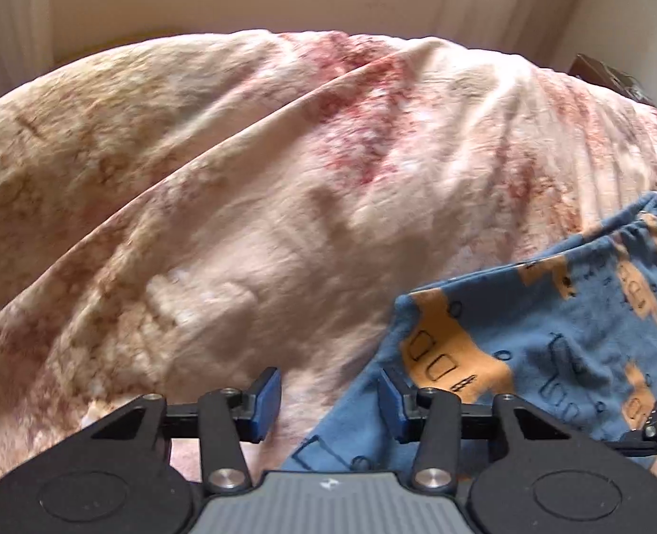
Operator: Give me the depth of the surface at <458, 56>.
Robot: 287 millimeters
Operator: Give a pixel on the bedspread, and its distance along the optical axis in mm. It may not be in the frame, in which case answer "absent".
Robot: <232, 199>, 186 millimeters
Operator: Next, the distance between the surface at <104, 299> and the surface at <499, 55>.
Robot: 436 millimeters
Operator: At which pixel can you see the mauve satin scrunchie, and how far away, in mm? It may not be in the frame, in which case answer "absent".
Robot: absent
